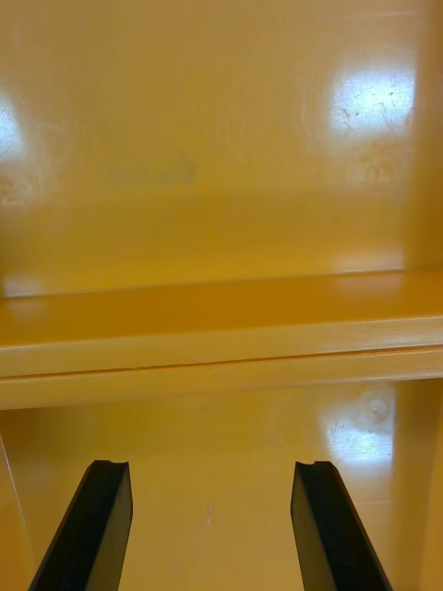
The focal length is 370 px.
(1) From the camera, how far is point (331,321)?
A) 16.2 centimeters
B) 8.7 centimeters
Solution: A
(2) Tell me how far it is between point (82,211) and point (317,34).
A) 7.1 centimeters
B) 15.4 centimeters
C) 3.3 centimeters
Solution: B
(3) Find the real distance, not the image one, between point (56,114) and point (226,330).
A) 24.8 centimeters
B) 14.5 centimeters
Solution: B
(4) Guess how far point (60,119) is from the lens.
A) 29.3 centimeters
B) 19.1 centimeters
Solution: B
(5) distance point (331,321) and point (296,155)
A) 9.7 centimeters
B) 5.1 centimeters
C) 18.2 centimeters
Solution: A
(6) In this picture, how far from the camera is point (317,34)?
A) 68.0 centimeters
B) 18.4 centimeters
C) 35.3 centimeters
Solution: B
